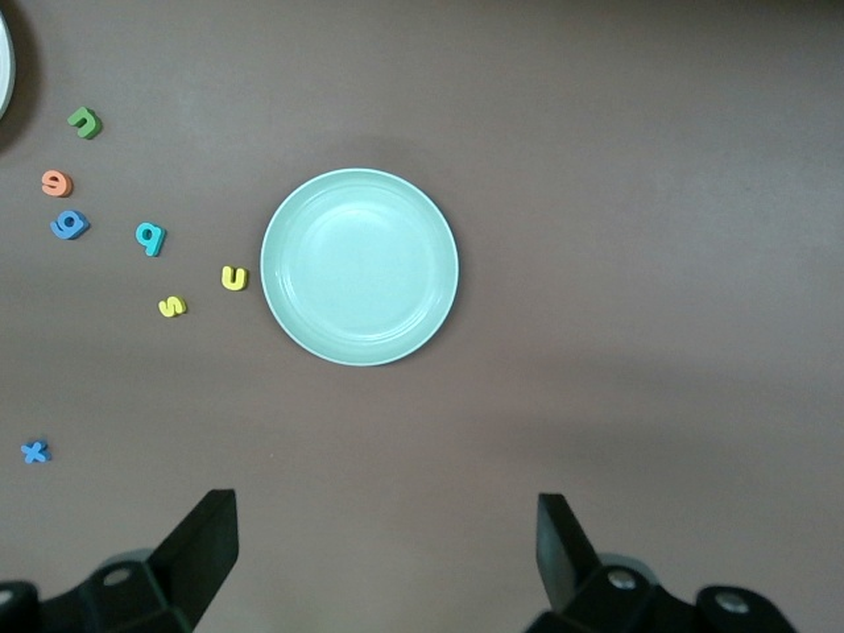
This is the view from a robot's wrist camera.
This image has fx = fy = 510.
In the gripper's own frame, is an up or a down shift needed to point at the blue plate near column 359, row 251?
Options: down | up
up
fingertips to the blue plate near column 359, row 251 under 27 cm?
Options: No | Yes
No
